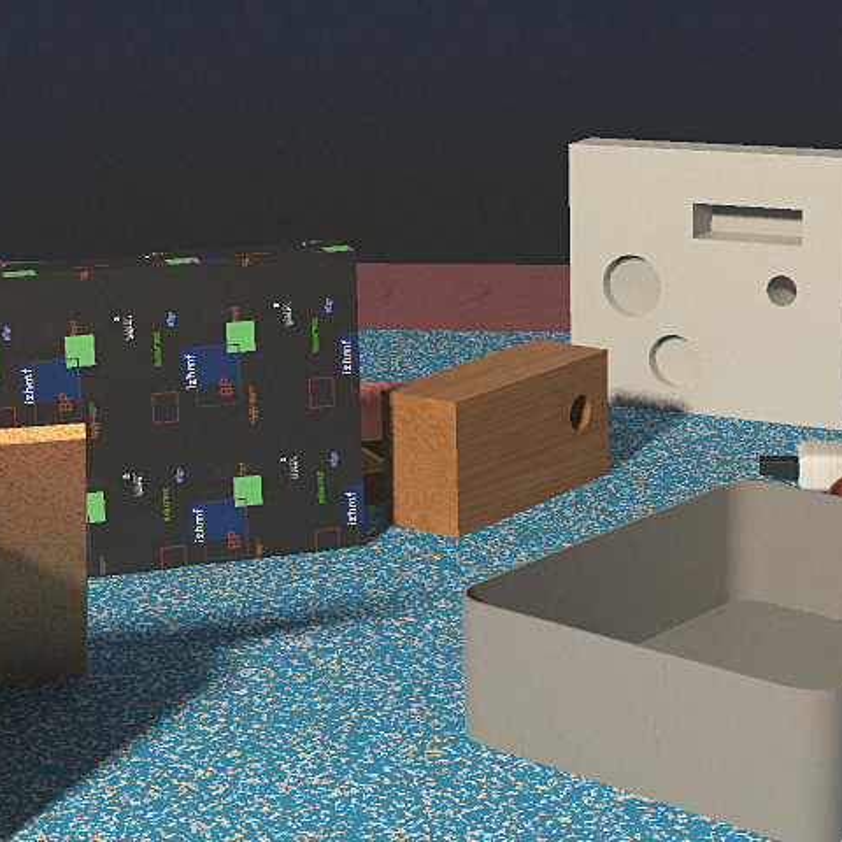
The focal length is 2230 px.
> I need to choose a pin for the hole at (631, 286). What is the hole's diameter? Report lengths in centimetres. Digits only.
4
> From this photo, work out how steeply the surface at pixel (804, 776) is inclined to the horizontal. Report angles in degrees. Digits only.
90
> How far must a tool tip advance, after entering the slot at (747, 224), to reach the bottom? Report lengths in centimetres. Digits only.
3
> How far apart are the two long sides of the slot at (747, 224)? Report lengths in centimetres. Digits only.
2
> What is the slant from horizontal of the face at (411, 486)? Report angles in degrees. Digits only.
90
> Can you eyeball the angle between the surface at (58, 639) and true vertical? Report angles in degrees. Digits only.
49
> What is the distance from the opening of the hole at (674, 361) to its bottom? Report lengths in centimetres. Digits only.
1
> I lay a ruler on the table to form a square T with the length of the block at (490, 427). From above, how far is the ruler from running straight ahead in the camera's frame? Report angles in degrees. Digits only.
52
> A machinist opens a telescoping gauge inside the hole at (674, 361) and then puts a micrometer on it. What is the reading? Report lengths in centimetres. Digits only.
3
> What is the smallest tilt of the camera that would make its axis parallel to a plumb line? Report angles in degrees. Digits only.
75
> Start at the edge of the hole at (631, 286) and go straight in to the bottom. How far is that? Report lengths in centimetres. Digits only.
1
